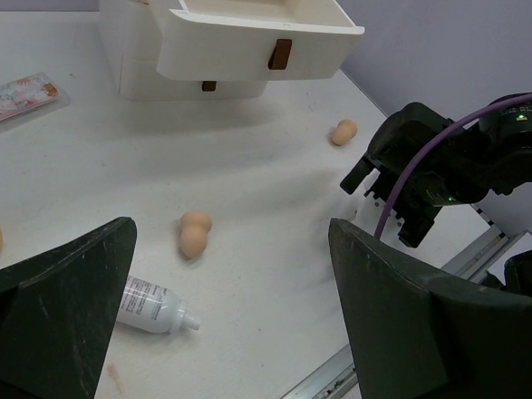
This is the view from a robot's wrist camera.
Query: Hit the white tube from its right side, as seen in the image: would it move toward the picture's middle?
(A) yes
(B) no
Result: B
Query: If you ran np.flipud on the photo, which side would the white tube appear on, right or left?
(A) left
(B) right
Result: A
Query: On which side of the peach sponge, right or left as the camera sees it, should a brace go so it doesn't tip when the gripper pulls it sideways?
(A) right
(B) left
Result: A
